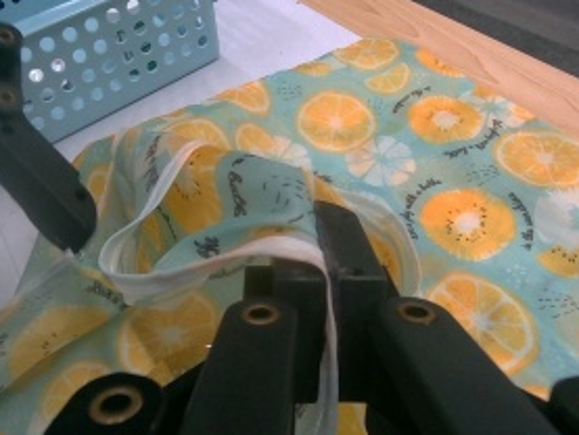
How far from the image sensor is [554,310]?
0.220 metres

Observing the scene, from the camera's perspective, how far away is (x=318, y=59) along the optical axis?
334 millimetres

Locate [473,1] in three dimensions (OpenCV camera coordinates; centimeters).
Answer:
(62.2, -73.4, 155.7)

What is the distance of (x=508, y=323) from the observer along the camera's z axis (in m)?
0.218

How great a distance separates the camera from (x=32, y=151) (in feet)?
0.417

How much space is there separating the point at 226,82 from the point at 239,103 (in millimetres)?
45

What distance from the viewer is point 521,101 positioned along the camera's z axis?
0.341 metres

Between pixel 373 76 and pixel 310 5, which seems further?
pixel 310 5

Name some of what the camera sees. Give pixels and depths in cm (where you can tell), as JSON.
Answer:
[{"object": "table", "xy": [496, 59], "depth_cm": 37.3}, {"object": "white edging", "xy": [245, 252]}]

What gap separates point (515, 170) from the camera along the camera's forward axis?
0.265 metres

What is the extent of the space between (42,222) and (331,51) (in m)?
0.284

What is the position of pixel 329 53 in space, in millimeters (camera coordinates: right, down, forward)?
(29, -122, 338)

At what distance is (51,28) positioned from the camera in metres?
0.259

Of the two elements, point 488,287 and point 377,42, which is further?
point 377,42

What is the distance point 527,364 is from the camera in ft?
0.677

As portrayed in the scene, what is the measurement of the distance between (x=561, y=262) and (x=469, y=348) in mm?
201

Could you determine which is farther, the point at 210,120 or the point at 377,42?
the point at 377,42

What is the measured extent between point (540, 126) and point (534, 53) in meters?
1.302
